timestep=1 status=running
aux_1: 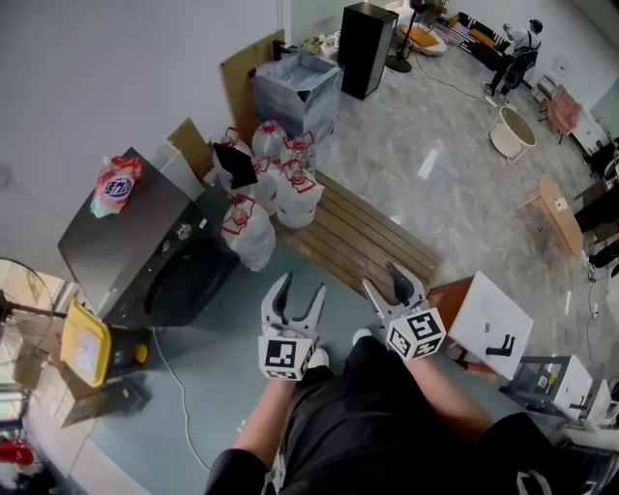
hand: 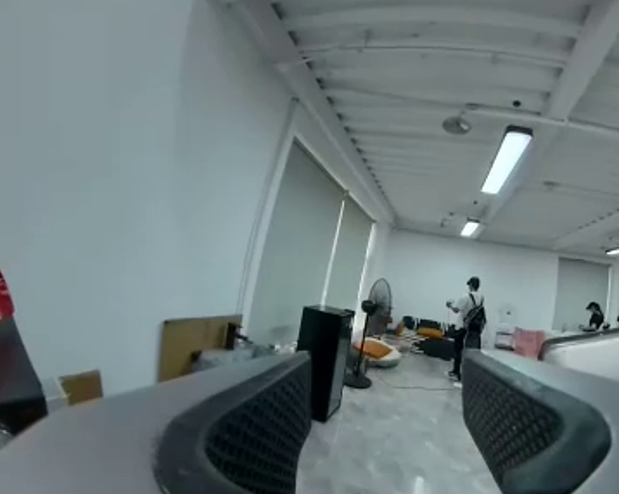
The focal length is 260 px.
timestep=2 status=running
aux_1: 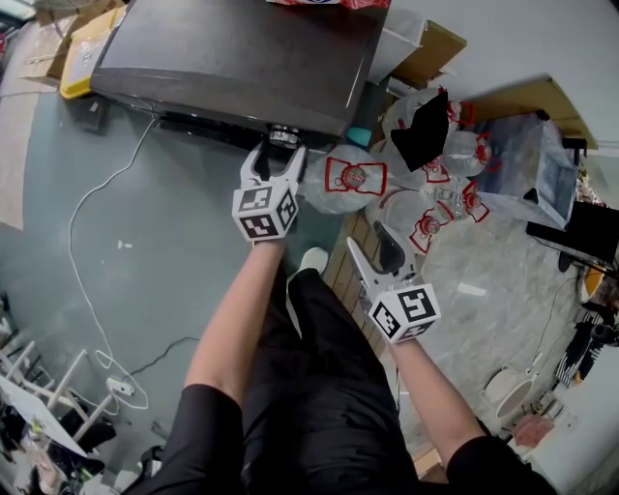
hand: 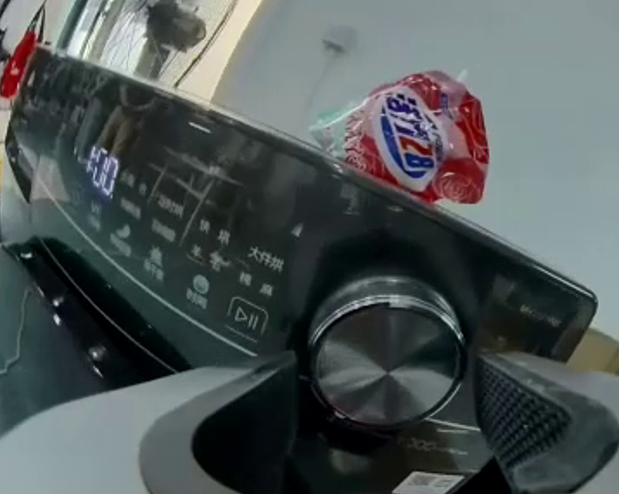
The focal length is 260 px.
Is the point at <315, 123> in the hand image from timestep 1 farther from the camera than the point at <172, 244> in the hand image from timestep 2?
yes

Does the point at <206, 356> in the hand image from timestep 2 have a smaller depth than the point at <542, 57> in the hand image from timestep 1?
yes

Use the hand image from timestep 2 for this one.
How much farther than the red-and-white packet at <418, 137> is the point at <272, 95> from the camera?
56cm

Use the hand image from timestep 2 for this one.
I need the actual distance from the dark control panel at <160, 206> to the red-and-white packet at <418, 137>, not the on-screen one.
31cm

